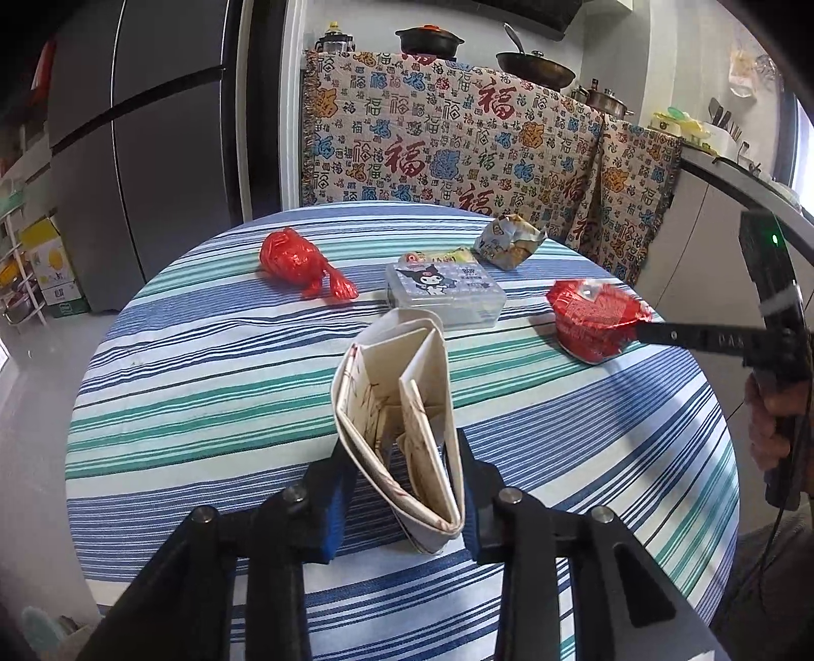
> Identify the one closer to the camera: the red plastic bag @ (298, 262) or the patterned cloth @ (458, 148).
The red plastic bag.
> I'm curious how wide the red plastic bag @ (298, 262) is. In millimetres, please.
Roughly 35 millimetres.
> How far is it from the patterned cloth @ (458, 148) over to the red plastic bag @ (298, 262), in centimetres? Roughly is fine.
Roughly 77 centimetres.
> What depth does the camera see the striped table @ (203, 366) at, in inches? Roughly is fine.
Roughly 7 inches.
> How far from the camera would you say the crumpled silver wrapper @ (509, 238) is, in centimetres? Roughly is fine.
Roughly 31 centimetres.
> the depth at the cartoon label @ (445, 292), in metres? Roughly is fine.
Roughly 0.22 metres.
